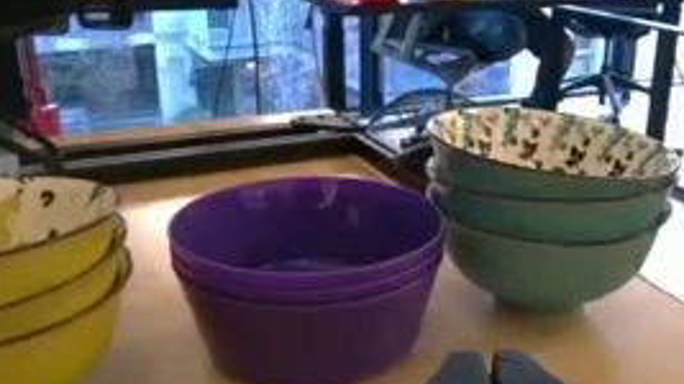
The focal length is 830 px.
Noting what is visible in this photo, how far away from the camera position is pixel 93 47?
3.398 metres

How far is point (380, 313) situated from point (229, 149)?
48.0cm

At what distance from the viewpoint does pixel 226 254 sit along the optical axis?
1.303ft

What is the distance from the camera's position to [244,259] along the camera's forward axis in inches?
15.92

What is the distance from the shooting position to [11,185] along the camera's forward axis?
37.5 centimetres

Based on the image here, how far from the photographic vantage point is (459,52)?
2962mm

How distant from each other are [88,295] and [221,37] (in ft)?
10.698

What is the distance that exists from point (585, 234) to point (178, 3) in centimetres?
98.6

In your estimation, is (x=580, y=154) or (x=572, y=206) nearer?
(x=572, y=206)

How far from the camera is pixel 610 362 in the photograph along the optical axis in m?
0.352

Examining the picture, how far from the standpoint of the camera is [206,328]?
13.32 inches

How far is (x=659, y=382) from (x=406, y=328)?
11.0 cm

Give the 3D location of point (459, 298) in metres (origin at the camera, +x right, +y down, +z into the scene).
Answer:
(0.060, 0.054, 0.414)

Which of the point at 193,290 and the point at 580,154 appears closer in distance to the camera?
the point at 193,290

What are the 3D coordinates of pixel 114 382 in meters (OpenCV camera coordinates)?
(-0.095, 0.080, 0.352)

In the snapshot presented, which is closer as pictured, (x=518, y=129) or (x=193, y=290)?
(x=193, y=290)

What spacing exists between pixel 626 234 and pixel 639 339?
0.184ft

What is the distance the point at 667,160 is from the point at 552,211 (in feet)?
0.261

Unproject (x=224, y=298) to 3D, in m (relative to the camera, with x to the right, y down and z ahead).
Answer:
(-0.044, 0.041, 0.321)

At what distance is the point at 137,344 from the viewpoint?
0.383 metres

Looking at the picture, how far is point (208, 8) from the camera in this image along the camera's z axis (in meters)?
1.248
